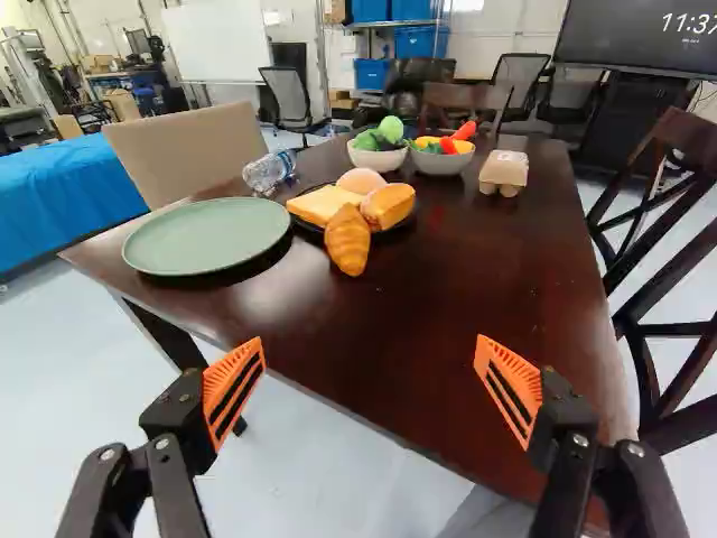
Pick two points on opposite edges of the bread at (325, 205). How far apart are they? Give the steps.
True size ~ 12.4 cm
Edges: (297, 216), (358, 193)
Size in the image = sqrt((358 - 297)**2 + (216 - 193)**2) = 65 px
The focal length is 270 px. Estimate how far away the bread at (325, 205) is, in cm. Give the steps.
Depth = focal length * true size / size in the image = 270 * 12.4 / 65 = 51.5 cm
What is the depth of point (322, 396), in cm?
24.6
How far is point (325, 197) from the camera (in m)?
0.498
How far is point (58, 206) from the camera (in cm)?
146.3
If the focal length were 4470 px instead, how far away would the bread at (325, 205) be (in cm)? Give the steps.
Depth = focal length * true size / size in the image = 4470 * 12.4 / 65 = 852.7 cm
